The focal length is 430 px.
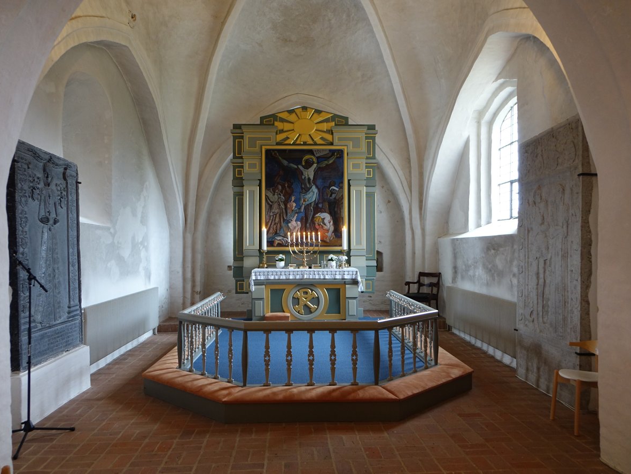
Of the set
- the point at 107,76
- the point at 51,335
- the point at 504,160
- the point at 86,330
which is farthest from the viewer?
the point at 504,160

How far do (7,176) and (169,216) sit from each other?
715 centimetres

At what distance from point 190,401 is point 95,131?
493cm

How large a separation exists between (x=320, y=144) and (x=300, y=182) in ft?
3.26

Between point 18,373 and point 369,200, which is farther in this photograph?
point 369,200

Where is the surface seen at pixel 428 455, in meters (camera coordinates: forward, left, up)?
(3.47, -0.92, -1.76)

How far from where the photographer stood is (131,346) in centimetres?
757

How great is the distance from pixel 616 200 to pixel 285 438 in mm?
3317

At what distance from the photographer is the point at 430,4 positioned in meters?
7.94

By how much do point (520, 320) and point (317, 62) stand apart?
25.6ft

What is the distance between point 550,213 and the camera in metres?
4.89

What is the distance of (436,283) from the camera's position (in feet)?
32.3

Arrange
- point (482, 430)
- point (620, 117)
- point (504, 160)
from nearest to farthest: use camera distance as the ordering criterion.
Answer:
point (620, 117) → point (482, 430) → point (504, 160)

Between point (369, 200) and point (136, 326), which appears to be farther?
point (369, 200)

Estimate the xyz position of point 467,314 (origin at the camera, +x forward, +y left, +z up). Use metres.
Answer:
(8.10, -2.86, -1.46)

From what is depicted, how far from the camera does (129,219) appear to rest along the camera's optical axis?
25.6 ft

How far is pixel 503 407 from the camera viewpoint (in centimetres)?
450

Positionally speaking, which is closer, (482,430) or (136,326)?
(482,430)

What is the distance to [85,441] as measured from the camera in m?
3.78

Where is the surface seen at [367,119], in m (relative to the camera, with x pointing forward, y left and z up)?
(11.14, -1.34, 3.05)

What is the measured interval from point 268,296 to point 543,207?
5.47 metres

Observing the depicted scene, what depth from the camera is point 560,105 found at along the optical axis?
508 cm

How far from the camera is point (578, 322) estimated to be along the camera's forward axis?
14.4 ft
